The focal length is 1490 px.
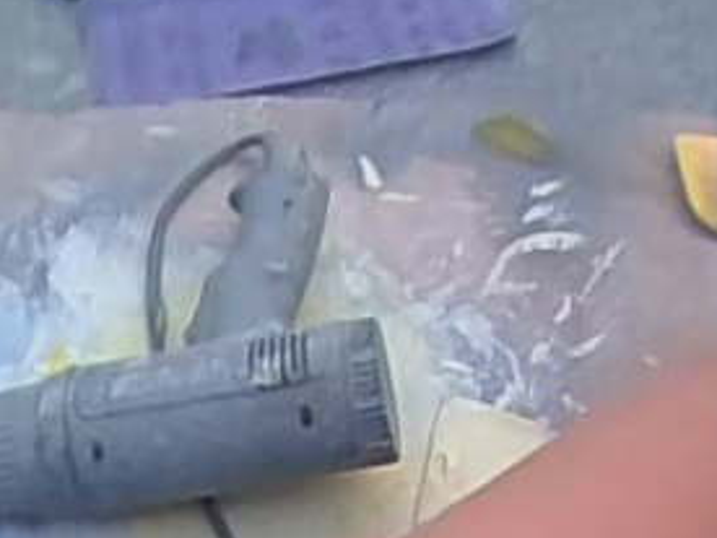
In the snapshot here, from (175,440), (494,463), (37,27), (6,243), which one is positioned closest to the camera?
(175,440)

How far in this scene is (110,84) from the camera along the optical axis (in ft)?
3.13

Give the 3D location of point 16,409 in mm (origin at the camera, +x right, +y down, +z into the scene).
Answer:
(-158, 65, 686)

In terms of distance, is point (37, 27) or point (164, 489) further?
point (37, 27)

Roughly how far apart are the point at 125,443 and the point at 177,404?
29 mm

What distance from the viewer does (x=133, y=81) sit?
3.183 feet

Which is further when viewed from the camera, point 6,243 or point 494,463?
point 6,243

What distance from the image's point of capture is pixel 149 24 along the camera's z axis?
0.93m

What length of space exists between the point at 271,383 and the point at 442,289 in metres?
0.16

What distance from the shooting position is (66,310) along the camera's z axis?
2.587ft

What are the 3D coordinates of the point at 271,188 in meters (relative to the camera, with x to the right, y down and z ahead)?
(-0.045, -0.041, 0.767)

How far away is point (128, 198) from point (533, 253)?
0.22 m

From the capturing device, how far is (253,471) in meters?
0.68

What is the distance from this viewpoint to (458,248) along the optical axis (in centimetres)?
81.2

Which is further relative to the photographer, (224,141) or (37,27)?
(37,27)

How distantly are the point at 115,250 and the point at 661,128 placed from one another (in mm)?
319

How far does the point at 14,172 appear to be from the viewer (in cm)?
82.3

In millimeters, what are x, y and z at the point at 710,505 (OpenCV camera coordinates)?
(60, 40, 257)

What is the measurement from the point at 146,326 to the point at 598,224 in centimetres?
25.3

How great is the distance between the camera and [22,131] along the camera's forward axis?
82.8cm

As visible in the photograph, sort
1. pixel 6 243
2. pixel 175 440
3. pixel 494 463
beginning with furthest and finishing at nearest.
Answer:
pixel 6 243, pixel 494 463, pixel 175 440

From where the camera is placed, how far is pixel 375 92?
2.899 feet

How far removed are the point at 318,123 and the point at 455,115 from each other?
0.09 meters
